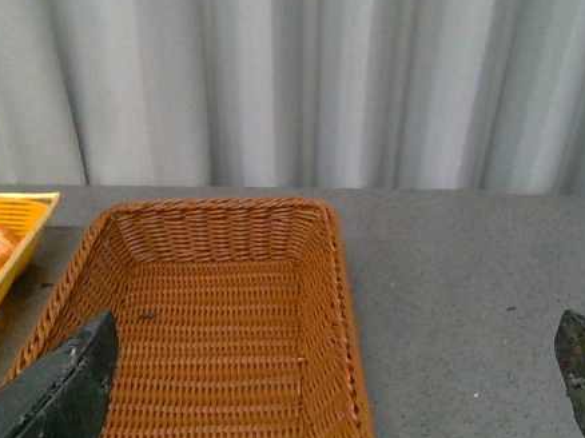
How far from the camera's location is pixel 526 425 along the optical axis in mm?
408

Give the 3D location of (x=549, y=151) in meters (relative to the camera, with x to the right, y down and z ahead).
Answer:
(0.337, -0.089, 0.699)

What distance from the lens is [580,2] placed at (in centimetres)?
59.4

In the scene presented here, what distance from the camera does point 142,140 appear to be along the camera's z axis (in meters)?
0.69

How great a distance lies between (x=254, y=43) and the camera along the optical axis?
25.05 inches

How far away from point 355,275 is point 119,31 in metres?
0.39

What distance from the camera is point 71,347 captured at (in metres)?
0.08

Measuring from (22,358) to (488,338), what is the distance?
38.5 cm

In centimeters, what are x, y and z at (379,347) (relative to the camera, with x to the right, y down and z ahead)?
(7.7, 11.3, 47.3)

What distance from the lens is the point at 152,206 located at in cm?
55.1

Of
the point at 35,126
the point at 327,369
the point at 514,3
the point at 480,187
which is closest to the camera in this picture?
the point at 327,369

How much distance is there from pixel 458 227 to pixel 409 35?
24.7cm

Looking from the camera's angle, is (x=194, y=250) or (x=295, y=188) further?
(x=295, y=188)

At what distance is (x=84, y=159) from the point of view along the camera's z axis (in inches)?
28.64

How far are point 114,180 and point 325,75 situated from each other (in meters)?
0.32

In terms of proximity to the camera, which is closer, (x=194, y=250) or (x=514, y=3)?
(x=194, y=250)

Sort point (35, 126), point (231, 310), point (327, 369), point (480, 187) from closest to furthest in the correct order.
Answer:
point (327, 369), point (231, 310), point (35, 126), point (480, 187)

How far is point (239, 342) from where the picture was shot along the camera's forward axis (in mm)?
461

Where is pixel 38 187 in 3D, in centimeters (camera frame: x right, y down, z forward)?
(-35.3, -4.3, 72.7)

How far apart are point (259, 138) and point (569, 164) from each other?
428mm

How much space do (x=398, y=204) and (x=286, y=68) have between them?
8.92 inches

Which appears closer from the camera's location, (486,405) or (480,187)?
(486,405)

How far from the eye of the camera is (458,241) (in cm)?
62.3
